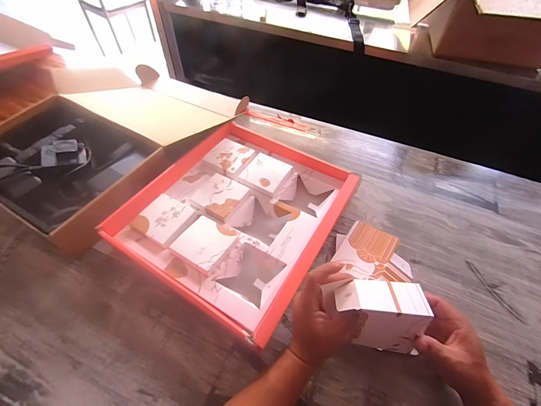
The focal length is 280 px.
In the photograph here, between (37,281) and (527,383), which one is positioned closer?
(527,383)

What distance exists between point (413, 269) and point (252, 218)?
0.318 meters

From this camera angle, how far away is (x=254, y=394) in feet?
1.121

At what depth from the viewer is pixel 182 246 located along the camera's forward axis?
0.475 meters

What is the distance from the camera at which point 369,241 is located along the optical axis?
19.83 inches

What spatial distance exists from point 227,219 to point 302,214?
14.3cm

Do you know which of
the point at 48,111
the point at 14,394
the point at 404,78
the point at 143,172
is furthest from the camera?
the point at 404,78

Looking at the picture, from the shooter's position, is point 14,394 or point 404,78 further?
point 404,78

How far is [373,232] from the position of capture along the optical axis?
0.515 meters

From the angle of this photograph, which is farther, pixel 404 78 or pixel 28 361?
pixel 404 78

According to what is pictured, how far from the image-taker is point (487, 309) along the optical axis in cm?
46.9

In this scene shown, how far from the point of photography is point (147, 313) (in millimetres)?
463

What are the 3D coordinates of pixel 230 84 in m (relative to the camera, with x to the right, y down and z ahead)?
(-0.219, -0.653, 1.529)

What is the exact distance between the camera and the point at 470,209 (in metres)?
0.599

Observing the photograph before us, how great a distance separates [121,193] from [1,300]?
10.39 inches

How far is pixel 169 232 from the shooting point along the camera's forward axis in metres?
0.489

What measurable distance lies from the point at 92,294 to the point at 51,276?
0.313 feet

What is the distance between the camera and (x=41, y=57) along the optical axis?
932mm

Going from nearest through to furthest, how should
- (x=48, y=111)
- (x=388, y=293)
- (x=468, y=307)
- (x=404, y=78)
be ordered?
(x=388, y=293) < (x=468, y=307) < (x=48, y=111) < (x=404, y=78)

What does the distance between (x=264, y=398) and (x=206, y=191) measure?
357 millimetres

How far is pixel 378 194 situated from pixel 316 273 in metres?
0.338

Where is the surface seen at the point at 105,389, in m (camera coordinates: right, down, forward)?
(-0.236, 0.267, 0.397)

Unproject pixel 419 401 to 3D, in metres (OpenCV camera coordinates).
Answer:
(0.211, 0.281, 0.391)
